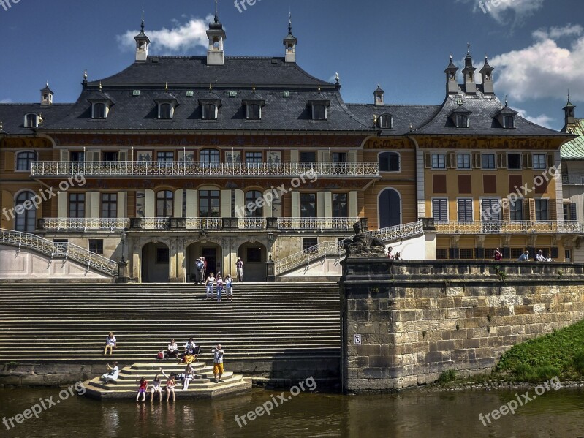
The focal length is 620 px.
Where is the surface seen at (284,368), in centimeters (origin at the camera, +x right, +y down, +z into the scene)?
(-30, 614, 2555)

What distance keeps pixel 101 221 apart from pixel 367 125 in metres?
20.7

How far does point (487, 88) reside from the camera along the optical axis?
51.1 metres

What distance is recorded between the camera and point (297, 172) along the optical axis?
143 ft

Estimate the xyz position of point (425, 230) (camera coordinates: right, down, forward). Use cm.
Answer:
(850, 75, 3982)

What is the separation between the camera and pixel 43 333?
92.8ft

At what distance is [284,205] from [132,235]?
10571mm

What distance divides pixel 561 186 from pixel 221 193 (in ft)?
83.0

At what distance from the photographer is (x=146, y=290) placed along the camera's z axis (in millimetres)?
33277

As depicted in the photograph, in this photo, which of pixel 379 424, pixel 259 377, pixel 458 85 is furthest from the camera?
pixel 458 85

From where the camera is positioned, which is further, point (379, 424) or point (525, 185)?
point (525, 185)

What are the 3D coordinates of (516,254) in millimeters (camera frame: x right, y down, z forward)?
(16326, 2552, 45353)

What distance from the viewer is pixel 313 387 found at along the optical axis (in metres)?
25.0

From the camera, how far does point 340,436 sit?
757 inches

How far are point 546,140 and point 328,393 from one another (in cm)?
3089

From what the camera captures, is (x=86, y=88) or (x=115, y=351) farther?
(x=86, y=88)

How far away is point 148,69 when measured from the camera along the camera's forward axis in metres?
48.8

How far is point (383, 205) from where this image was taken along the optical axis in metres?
45.9

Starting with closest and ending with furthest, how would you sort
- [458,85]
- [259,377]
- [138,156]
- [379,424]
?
[379,424] < [259,377] < [138,156] < [458,85]

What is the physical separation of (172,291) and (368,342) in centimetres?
1319

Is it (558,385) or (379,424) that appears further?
(558,385)

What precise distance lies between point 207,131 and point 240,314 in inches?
687

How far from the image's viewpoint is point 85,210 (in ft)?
140
